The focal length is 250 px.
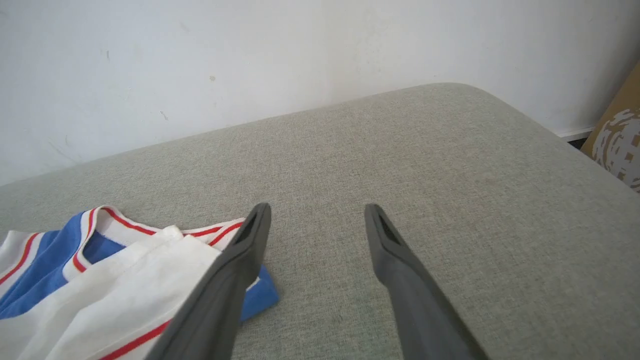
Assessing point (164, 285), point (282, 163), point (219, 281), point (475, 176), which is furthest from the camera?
point (282, 163)

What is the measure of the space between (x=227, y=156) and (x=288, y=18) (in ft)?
0.863

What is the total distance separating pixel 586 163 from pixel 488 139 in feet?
0.293

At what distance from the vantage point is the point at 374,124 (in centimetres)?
31.5

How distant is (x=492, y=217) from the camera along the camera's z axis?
0.190 metres

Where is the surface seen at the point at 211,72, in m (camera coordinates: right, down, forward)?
(-0.193, -0.193, 0.445)

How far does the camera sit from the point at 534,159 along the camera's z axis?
0.236m

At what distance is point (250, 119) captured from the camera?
519mm

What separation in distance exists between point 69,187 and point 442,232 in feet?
1.482

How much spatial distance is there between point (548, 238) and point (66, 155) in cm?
80.6

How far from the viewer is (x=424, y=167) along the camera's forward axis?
0.240 m

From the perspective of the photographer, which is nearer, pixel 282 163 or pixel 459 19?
pixel 282 163

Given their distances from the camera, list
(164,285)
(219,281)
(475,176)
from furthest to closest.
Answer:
(475,176)
(164,285)
(219,281)

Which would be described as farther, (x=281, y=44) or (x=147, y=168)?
(x=281, y=44)

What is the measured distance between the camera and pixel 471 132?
27.8 cm

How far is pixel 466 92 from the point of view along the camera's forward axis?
35.8 cm

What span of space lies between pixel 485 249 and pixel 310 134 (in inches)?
8.72

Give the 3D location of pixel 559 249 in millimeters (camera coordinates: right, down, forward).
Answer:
(170, 50, 167)

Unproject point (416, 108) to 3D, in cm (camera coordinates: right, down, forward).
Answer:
(13.4, -9.6, 33.5)

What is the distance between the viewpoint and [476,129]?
0.918ft

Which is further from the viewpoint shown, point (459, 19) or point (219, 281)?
point (459, 19)

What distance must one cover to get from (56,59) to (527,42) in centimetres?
86.4

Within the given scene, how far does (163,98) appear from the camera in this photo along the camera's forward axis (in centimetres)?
46.5
